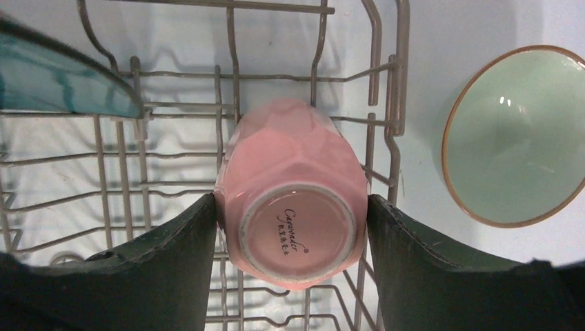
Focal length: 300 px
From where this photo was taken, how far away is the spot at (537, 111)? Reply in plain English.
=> The spot at (537, 111) lies at roughly 21.9 cm from the camera.
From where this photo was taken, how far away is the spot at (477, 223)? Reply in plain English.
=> The spot at (477, 223) lies at roughly 27.5 cm from the camera.
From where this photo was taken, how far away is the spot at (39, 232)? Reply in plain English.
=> The spot at (39, 232) lies at roughly 22.2 cm from the camera.
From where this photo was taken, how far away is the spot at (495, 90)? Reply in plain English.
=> The spot at (495, 90) lies at roughly 22.5 cm from the camera.
